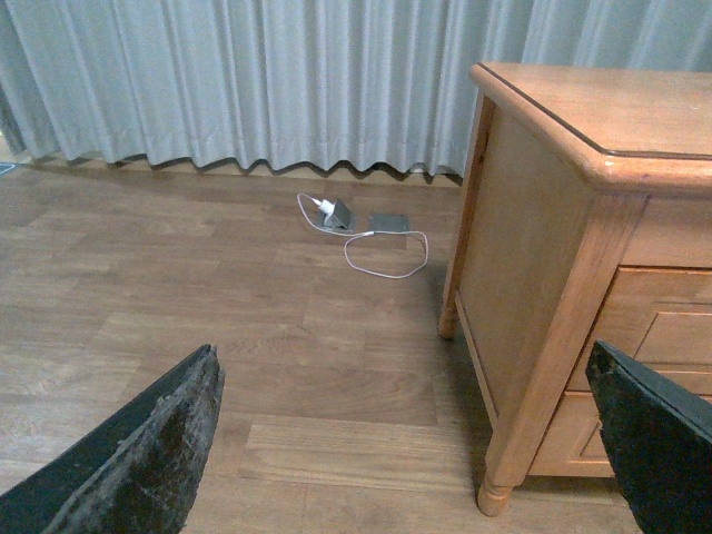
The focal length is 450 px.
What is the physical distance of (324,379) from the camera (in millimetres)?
834

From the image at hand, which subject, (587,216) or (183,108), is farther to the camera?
(183,108)

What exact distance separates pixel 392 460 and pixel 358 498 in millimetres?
83

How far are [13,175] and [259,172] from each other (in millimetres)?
865

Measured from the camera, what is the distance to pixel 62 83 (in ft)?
5.085

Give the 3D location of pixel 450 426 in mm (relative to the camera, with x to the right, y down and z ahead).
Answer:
(159, 258, 746)

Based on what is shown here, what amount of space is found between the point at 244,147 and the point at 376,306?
35.80 inches

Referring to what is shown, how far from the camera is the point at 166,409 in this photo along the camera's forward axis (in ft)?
0.249

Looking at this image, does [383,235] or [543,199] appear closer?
[543,199]

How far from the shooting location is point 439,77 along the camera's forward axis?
1.481 meters

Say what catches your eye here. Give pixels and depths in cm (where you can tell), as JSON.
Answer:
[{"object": "looped white cable", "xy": [388, 275]}, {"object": "drawer", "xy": [661, 324], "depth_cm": 39.6}]

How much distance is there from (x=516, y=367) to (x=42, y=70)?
70.69 inches

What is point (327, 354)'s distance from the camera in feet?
2.926

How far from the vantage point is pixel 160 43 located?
1.433 meters

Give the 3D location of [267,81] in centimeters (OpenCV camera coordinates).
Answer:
(-29.6, -64.2, 147.9)

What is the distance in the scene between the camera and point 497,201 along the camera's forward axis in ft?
1.962

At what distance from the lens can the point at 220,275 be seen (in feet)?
3.619

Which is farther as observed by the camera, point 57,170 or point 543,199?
point 57,170
